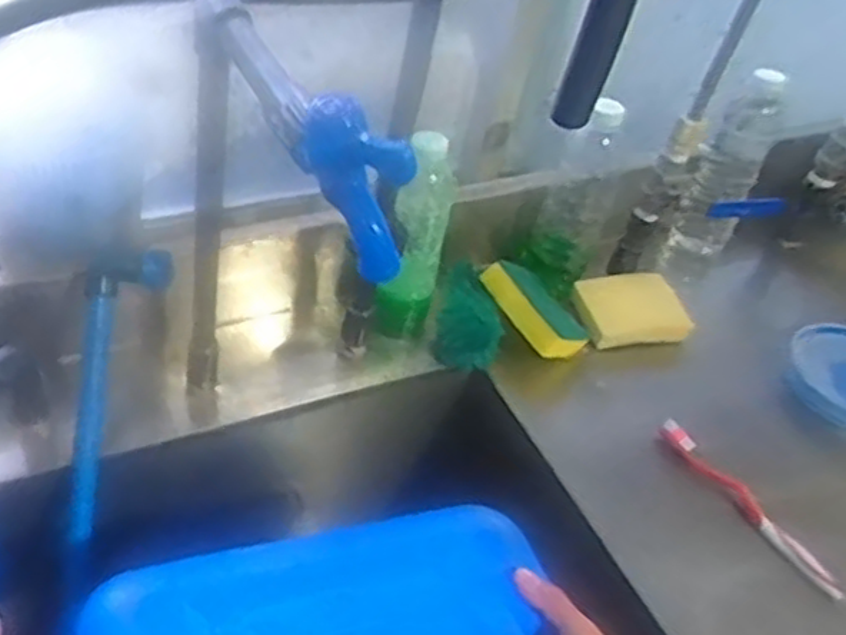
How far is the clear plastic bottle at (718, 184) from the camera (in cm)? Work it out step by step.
Opposite edges: (773, 69), (675, 286)
Actual size ~ 25.6 cm
Size in the image = sqrt((773 - 675)**2 + (286 - 69)**2) = 238 px
Focal length ~ 860 px
Depth = focal length * actual size / size in the image = 860 * 25.6 / 238 = 92.5 cm
